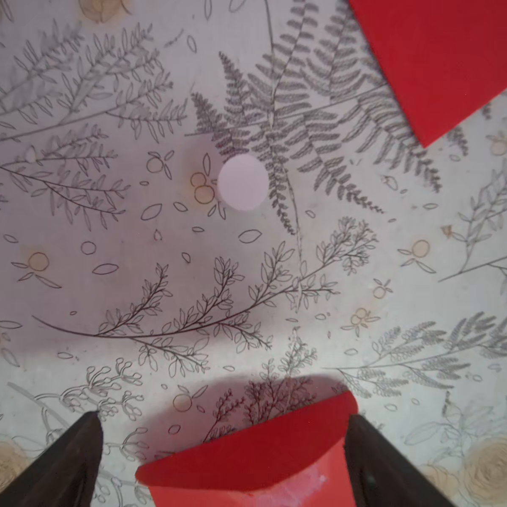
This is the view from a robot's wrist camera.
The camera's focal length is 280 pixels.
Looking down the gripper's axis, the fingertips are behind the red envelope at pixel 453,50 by 8 centimetres.
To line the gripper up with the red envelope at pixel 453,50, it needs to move 9 centimetres right.
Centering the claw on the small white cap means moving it 0 centimetres right and 7 centimetres up.
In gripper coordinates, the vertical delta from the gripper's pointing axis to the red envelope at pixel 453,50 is 11 centimetres up.
